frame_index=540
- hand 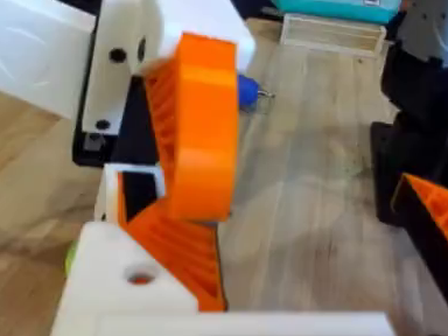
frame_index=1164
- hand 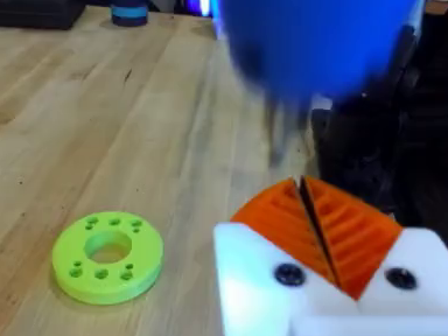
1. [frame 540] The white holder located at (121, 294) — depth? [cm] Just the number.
9.2
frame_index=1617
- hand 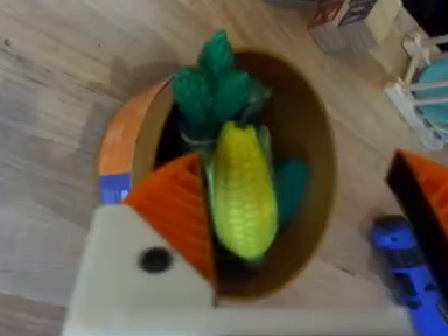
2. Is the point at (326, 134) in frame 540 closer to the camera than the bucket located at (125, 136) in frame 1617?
no
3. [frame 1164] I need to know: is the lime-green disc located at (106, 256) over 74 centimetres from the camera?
no
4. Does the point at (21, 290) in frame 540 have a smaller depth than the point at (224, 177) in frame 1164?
yes
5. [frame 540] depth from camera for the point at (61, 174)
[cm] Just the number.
43.3
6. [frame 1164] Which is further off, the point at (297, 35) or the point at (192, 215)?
point at (192, 215)
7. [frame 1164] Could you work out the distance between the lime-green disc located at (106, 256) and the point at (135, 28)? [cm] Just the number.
60.2
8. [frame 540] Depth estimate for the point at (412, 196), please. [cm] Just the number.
15.7
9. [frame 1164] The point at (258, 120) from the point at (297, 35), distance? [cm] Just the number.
49.2
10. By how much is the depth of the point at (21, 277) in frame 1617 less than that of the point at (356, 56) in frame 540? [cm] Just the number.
56.6
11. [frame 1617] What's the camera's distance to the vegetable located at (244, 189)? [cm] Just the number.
19.3
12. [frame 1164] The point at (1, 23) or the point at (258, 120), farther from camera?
point at (1, 23)
